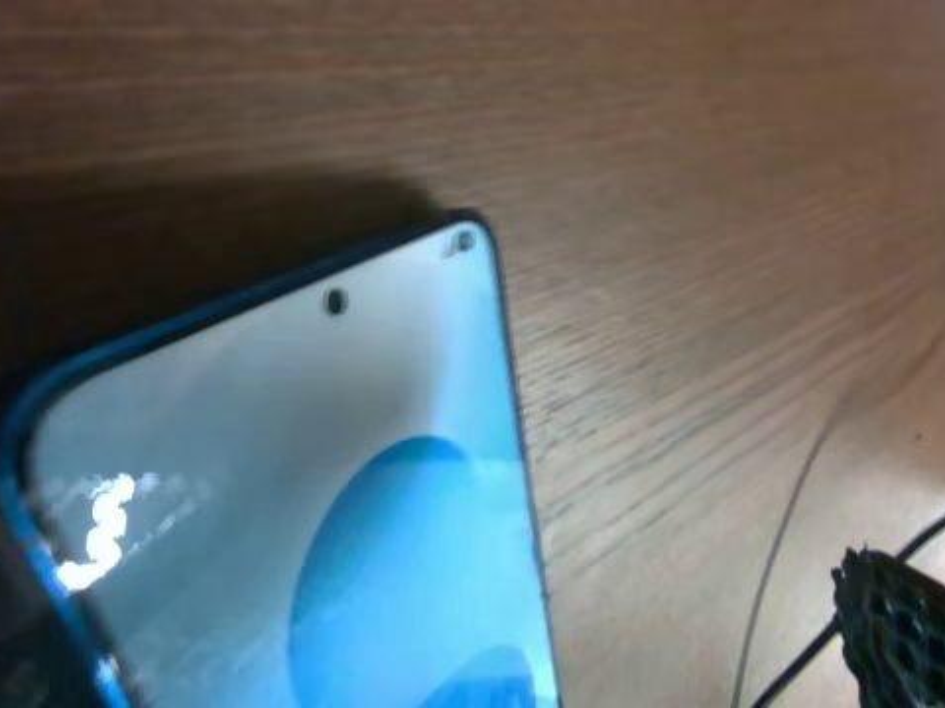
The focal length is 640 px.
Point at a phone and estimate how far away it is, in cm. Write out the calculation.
Pixel: (262, 484)
Opposite edges: (12, 528), (521, 457)
Apparent size = √((521 - 12)² + (528 - 457)²) = 514 px
Actual size ≈ 7.4 cm
Depth = focal length · actual size / apparent size = 640 · 7.4 / 514 = 9.2 cm
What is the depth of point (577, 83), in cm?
12.6
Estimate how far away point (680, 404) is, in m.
0.175
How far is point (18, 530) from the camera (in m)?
0.066
